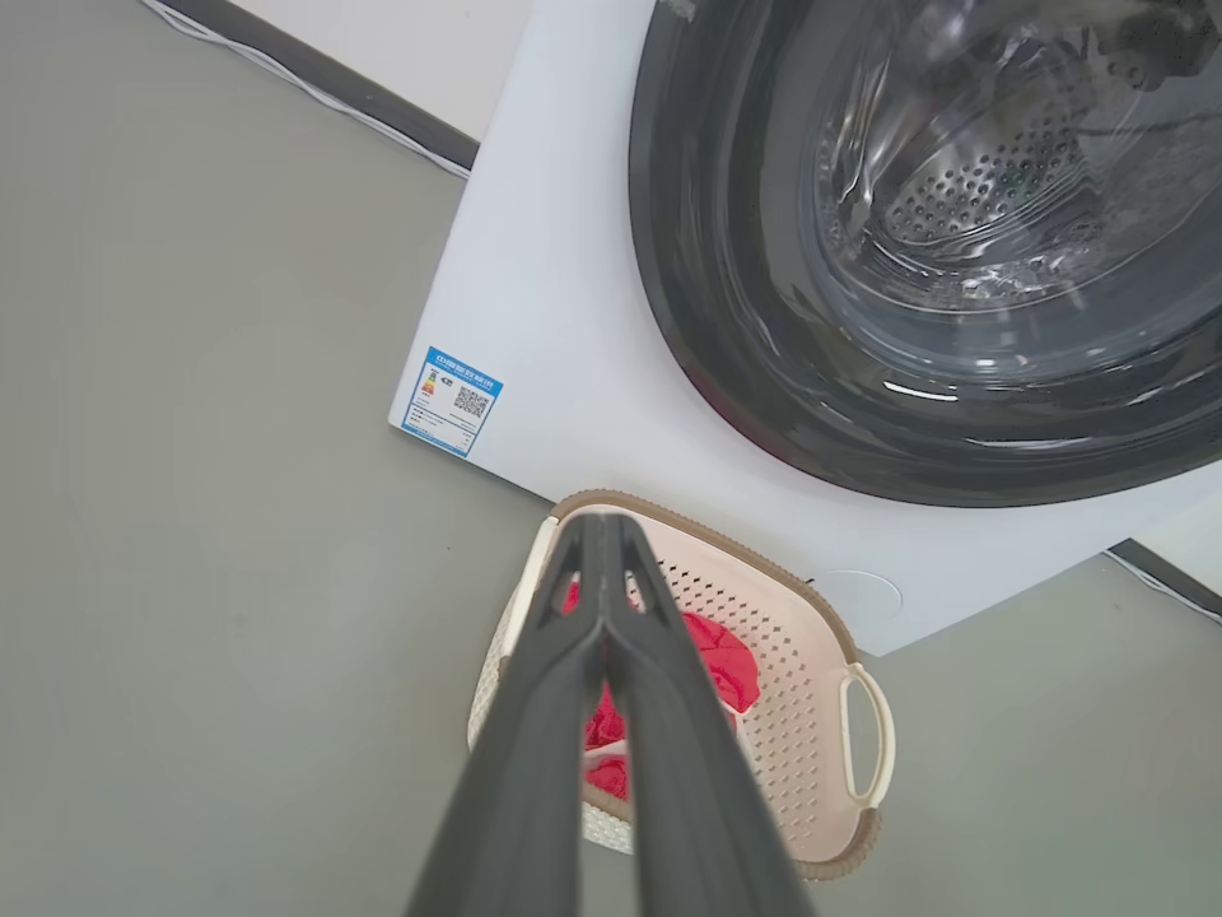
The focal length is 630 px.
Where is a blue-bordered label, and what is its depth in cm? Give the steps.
Pixel: (457, 392)
Opposite edges: (416, 386), (484, 420)
Apparent span = √((484 - 416)² + (420 - 386)²) = 76 px
Physical span ≈ 6.7 cm
Distance from the camera = focal length · physical span / apparent span = 630 · 6.7 / 76 = 55.5 cm
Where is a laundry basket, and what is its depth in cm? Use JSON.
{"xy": [735, 587], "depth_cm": 54.6}
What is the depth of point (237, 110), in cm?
80.6
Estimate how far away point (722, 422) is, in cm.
50.7
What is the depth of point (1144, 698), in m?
1.05
